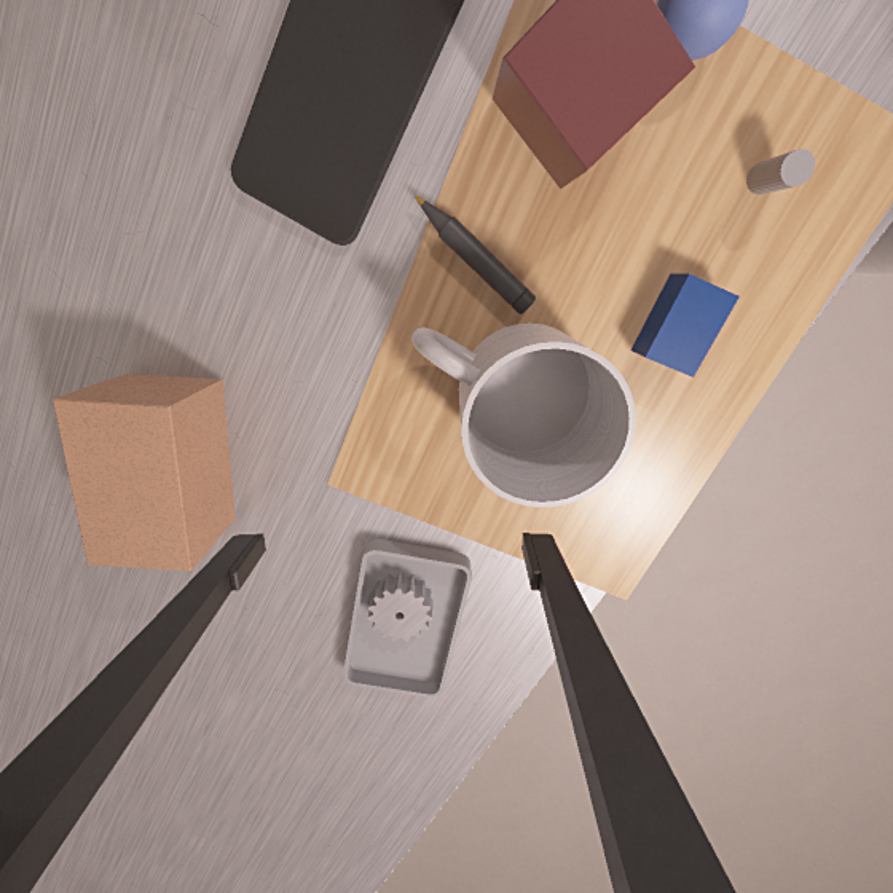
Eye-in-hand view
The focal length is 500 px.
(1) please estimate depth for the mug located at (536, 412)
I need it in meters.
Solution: 0.317 m
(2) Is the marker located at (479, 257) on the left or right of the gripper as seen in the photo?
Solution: Right
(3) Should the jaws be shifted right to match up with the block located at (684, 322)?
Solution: Yes
